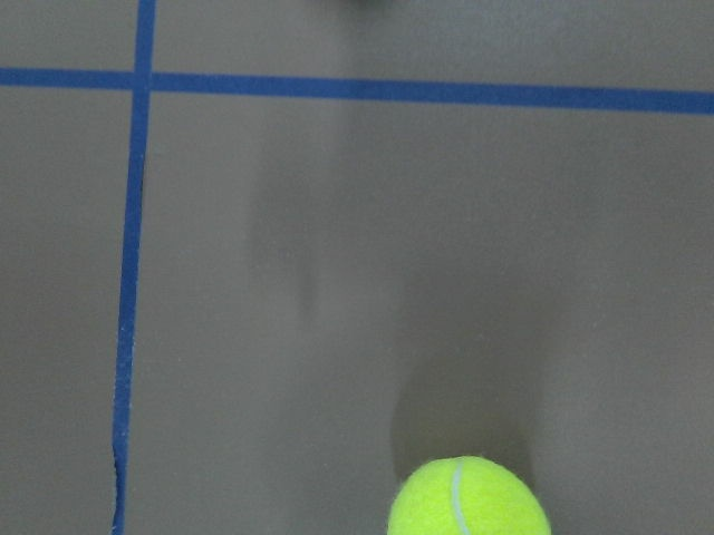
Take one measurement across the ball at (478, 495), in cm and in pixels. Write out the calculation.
Real span: about 5.8 cm
Edges: (397, 495), (532, 495)
Span in pixels = 532 - 397 = 135 px
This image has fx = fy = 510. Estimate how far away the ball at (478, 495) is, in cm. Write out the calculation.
Depth = focal length * real span / span in pixels = 510 * 5.8 / 135 = 21.9 cm
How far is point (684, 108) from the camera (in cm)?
22.5
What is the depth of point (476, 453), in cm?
25.2
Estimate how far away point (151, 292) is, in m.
0.266
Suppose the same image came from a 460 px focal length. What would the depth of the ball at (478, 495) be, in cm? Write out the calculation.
Depth = focal length * real span / span in pixels = 460 * 5.8 / 135 = 19.8 cm
